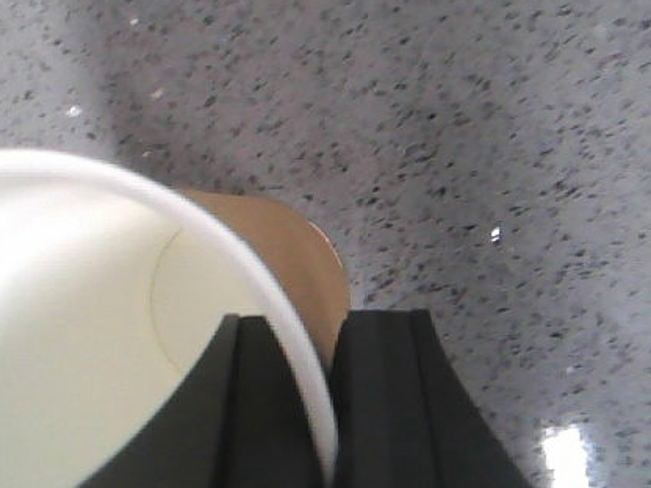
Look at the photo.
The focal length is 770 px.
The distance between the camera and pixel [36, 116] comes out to 0.25m.
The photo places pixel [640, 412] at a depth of 0.22m.
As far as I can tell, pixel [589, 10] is 0.21m from the camera.
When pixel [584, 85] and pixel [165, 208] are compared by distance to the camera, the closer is pixel [165, 208].
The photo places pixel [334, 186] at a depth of 0.23m.
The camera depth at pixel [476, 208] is 0.23m.
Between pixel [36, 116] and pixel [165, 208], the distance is 0.17m.
